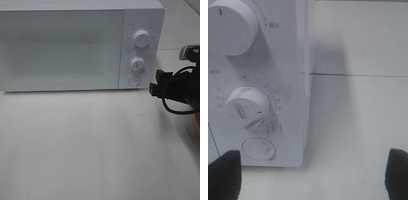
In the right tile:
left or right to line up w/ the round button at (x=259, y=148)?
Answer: left
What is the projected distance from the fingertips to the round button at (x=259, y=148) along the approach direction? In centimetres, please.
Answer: 12.2 centimetres
